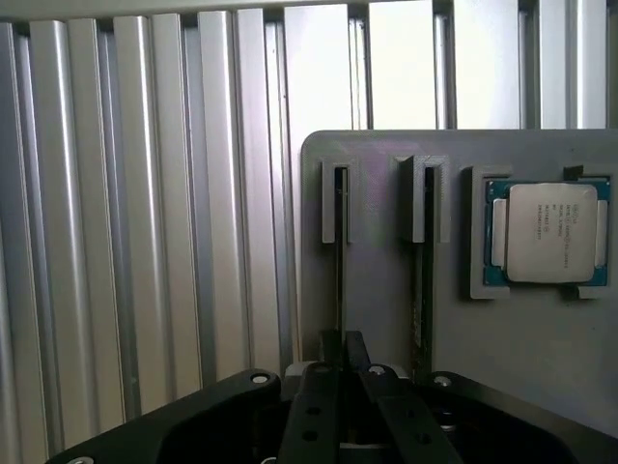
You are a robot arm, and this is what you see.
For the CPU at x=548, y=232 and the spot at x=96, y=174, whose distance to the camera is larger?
The spot at x=96, y=174
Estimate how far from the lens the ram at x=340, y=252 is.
Approx. 16.3cm
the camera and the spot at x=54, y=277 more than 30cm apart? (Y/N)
N
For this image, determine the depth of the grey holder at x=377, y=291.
Approx. 17.4cm
